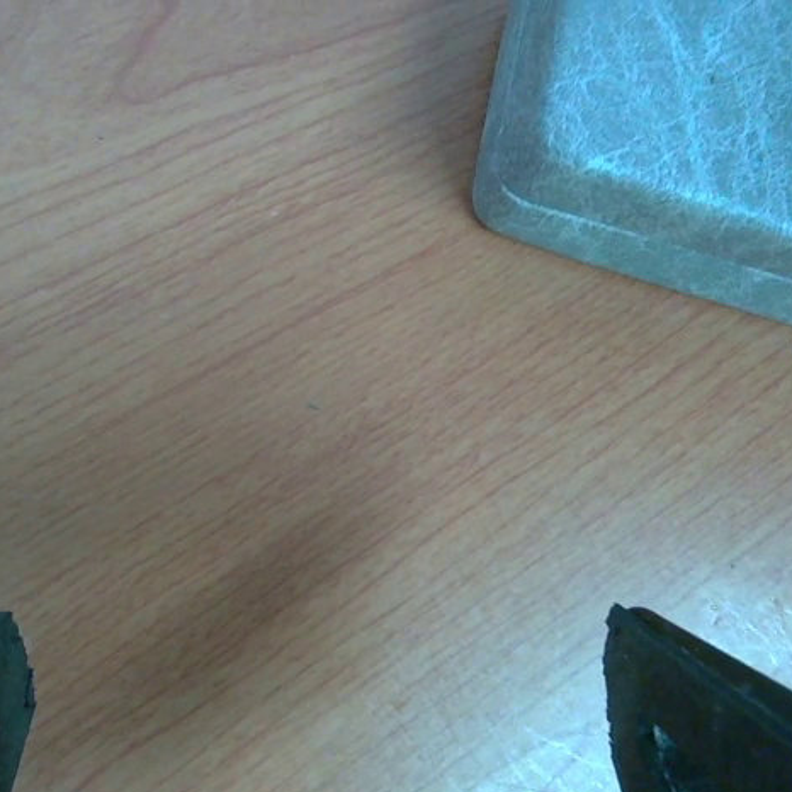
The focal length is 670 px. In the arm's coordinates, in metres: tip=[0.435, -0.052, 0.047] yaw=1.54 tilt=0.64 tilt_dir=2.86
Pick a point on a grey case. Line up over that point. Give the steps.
Grey case: at (670, 136)
Spot straight below the gripper: (281, 622)
Offset right in the image ≈ 0.068 m
Offset up in the image ≈ 0.088 m
Image right, in the arm's axes = (cos(yaw), sin(yaw)) = (cos(1.54), sin(1.54)) = (0.031, 1.000)
Image up, in the arm's axes = (-sin(yaw), cos(yaw)) = (-1.000, 0.031)
Move = offset right × image right + offset up × image up = 0.068 × (0.031, 1.000) + 0.088 × (-1.000, 0.031) = (-0.086, 0.071) m
Goal = tip + move = (0.435, -0.052) + (-0.086, 0.071) = (0.349, 0.019) m
Length of the move = √((-0.086)² + 0.071²) = 0.112 m
Lined up before the move (within 0.02 m)? 0.112 ≥ 0.02, so no
